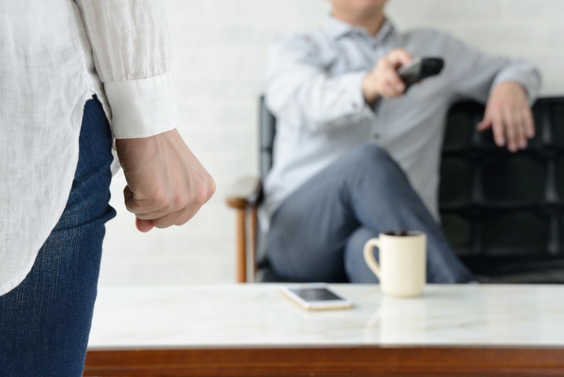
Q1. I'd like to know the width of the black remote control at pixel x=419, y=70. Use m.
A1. around 0.05 metres

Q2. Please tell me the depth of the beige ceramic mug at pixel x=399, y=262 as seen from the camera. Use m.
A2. around 1.47 metres

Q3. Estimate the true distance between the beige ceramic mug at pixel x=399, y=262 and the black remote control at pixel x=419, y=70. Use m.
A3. around 0.47 metres

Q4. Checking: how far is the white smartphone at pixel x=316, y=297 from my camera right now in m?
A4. around 1.42 metres

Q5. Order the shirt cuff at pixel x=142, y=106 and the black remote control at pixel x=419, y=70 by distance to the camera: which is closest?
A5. the shirt cuff

